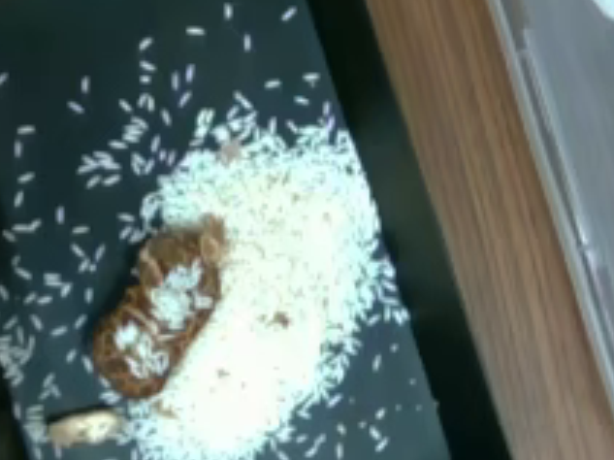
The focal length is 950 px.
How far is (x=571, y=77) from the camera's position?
0.429m

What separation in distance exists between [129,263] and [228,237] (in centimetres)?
4.2

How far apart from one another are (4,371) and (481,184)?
215mm

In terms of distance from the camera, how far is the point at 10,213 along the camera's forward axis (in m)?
0.374

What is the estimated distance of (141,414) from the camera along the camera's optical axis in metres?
0.381

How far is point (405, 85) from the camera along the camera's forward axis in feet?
1.368

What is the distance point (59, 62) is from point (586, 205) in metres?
0.229

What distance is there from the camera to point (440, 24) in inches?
16.61

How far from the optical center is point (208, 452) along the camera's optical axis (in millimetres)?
389

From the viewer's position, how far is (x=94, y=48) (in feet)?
1.258

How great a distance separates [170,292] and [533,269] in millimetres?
159

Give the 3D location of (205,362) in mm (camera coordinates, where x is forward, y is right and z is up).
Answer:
(381, -42, -53)

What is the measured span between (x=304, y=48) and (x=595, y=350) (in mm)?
176

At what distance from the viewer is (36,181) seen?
1.235 feet

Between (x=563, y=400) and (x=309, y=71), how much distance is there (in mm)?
174

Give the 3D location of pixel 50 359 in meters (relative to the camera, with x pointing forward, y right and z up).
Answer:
(0.376, -0.105, -0.053)

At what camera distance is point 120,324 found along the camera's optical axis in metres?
0.359

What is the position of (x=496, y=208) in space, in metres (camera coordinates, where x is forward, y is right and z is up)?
(0.425, 0.076, 0.009)
